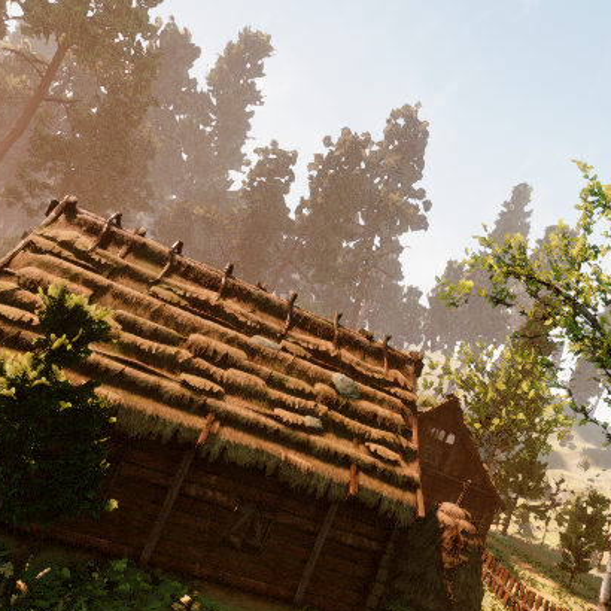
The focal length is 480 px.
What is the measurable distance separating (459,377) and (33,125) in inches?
3014

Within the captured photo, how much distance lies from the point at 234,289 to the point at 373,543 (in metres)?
8.88

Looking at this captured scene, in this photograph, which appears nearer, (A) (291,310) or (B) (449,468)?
(A) (291,310)

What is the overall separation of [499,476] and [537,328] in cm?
1647

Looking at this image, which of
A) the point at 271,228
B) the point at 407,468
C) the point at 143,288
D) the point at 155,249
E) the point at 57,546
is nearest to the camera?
the point at 57,546

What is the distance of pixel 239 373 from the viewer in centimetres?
1337

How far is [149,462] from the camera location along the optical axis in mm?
11735

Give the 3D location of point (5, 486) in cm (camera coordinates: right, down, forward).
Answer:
(-519, 322, 873)

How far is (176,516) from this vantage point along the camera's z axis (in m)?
11.7

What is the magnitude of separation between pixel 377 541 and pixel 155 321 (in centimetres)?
866

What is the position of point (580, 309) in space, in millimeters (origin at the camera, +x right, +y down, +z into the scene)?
(8239, 118, 13456)

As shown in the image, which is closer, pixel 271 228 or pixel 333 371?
pixel 333 371

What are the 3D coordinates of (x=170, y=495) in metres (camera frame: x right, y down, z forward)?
(-3.24, 4.67, 11.66)

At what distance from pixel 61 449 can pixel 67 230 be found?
21.7ft

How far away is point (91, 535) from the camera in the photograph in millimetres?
11380

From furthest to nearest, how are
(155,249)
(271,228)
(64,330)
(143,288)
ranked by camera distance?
(271,228), (155,249), (143,288), (64,330)

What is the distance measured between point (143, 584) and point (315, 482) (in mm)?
4497

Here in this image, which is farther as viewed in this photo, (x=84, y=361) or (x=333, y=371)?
(x=333, y=371)

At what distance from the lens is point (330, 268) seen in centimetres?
7502

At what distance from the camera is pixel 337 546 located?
1229cm

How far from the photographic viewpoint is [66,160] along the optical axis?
5984 centimetres

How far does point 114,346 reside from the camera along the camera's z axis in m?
12.6

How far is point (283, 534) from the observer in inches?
476
